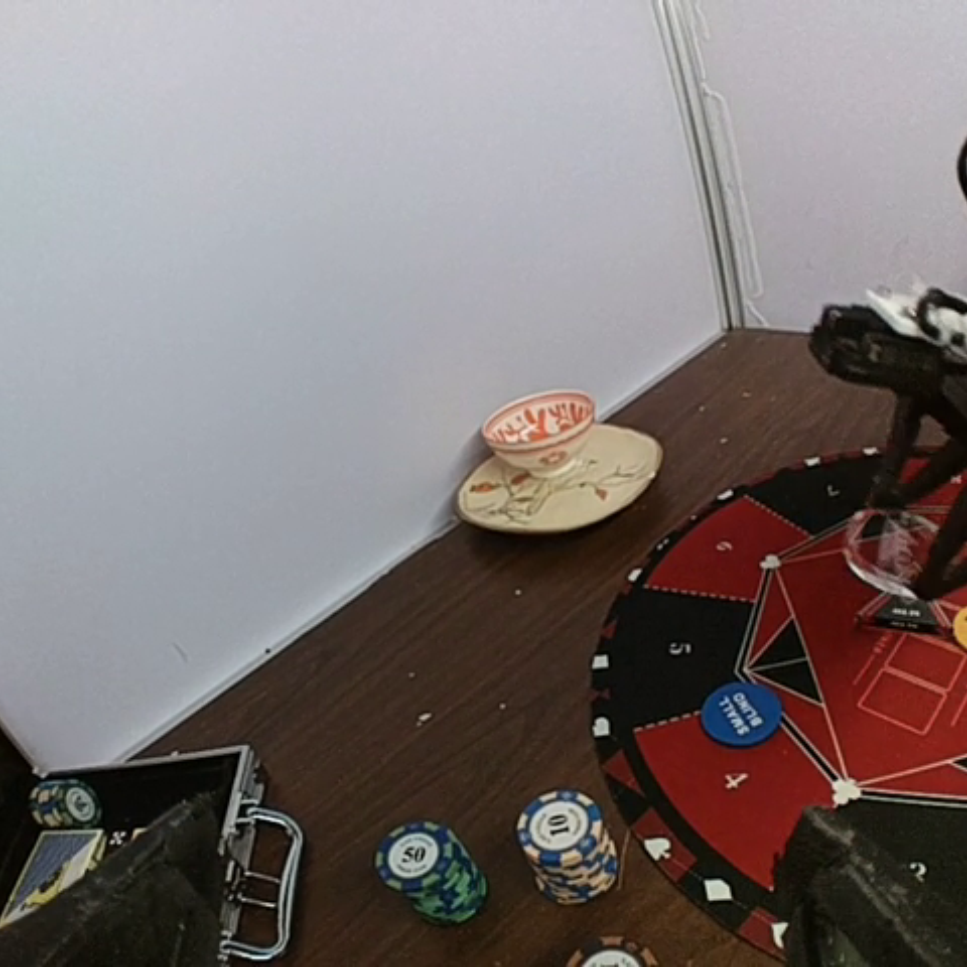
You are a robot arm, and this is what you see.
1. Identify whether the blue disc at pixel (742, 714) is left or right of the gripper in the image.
Right, no doubt.
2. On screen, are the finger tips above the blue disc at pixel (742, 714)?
No.
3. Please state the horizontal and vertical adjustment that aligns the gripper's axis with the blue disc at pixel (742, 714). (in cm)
Move 14.3 centimetres right and 17.7 centimetres down.
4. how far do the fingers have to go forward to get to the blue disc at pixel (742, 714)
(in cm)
About 22.2 centimetres, forward only.
